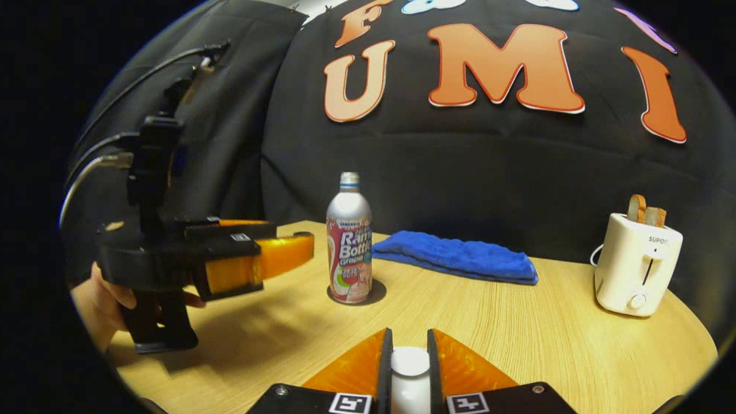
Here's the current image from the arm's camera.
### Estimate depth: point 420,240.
around 535 mm

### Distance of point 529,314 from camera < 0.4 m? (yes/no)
yes

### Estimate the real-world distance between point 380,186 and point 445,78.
around 382 mm

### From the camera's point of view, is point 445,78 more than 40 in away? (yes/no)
no

